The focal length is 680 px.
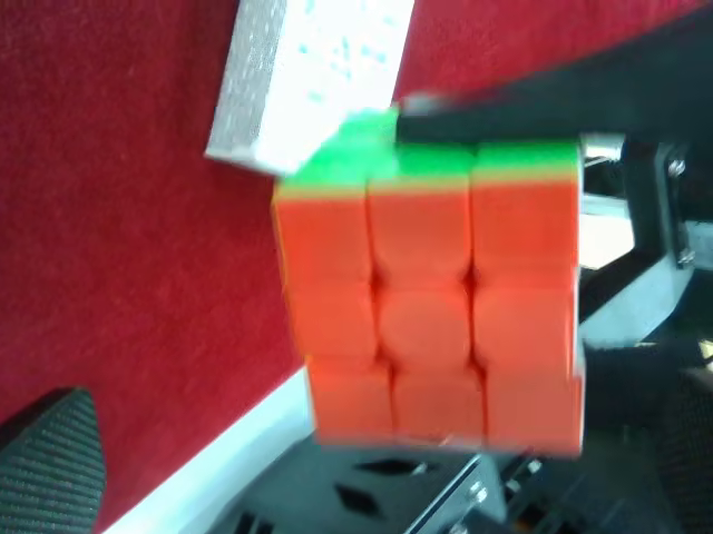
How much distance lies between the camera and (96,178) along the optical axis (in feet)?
0.88

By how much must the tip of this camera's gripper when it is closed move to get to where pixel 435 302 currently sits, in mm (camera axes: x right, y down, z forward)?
(10, -22, 7)

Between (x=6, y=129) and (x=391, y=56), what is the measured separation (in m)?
0.15

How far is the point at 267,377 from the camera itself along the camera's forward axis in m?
0.34

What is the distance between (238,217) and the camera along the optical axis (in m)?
0.31

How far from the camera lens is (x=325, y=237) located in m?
0.13

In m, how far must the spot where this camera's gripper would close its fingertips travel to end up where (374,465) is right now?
0.34

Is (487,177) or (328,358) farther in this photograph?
(328,358)

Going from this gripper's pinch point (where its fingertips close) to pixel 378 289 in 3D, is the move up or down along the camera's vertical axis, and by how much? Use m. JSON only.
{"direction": "up", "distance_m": 0.024}

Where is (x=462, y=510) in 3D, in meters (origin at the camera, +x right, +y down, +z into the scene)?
(0.056, 0.133, 0.375)

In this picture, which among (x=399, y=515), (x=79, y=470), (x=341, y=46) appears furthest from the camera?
(x=399, y=515)

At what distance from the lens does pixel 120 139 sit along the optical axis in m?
0.27

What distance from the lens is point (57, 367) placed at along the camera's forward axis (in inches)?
10.75

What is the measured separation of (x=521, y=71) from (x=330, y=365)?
1.076 ft

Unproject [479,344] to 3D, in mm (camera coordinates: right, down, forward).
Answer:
(23, 14, 129)

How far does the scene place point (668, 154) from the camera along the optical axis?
452 millimetres

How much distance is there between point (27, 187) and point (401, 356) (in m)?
0.18

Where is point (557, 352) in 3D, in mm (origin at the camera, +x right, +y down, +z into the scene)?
(37, 15, 126)

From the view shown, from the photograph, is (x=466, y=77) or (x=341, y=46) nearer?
(x=341, y=46)

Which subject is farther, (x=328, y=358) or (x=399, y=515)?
(x=399, y=515)

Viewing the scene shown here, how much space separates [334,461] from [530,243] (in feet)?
1.28

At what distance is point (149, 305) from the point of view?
0.954 ft

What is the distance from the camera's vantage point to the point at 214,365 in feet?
1.04

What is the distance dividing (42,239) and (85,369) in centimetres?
5.7

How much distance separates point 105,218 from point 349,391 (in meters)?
0.17

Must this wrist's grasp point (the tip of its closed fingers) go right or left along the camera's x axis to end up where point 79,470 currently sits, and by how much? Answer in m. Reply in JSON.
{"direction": "left", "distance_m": 0.049}

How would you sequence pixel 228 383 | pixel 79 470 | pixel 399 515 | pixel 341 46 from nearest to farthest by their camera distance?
1. pixel 79 470
2. pixel 341 46
3. pixel 228 383
4. pixel 399 515
